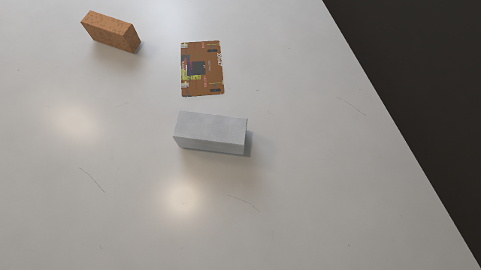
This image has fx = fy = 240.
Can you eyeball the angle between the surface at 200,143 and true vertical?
1°
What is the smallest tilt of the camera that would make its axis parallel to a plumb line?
21°
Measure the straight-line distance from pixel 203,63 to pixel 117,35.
4in
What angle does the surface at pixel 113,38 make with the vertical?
0°
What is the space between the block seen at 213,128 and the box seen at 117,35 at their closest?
5in
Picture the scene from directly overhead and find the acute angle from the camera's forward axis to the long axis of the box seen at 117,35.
73°
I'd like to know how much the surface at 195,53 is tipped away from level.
0°
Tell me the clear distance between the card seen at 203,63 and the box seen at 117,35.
2in
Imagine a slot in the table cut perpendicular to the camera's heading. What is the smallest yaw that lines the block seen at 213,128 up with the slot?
7°
